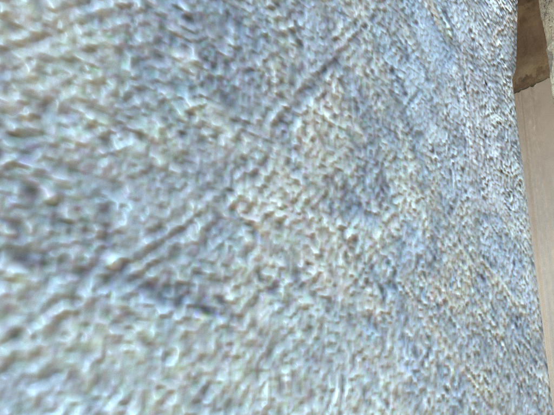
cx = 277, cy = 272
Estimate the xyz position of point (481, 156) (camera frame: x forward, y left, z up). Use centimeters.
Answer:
(51, -22, 12)

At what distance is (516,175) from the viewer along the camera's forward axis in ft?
1.84

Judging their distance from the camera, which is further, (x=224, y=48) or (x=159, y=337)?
(x=224, y=48)

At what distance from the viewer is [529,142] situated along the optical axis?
38.8 feet

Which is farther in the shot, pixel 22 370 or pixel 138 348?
pixel 138 348

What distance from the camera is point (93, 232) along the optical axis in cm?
23

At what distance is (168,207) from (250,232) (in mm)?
55

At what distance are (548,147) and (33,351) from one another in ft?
43.9

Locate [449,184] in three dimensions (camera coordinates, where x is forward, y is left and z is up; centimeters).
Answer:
(45, -16, 8)

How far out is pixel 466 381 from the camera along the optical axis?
41 centimetres

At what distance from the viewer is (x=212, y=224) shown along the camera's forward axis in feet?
0.89

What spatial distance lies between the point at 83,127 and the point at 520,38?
50.0 ft

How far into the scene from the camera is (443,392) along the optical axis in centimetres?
39

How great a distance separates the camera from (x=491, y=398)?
0.43 m

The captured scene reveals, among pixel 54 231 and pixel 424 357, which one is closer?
pixel 54 231

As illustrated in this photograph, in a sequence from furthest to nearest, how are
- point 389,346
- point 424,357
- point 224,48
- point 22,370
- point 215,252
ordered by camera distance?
point 424,357 > point 389,346 > point 224,48 > point 215,252 > point 22,370

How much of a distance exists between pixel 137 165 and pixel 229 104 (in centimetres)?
8

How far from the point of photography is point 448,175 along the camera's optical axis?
456mm

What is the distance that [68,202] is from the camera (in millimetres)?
222

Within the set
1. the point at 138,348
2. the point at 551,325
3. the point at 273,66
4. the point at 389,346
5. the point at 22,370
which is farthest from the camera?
the point at 551,325

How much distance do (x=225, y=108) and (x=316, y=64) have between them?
0.35ft

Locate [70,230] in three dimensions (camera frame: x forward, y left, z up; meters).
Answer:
(0.22, 0.10, 0.02)

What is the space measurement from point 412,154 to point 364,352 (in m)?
0.19
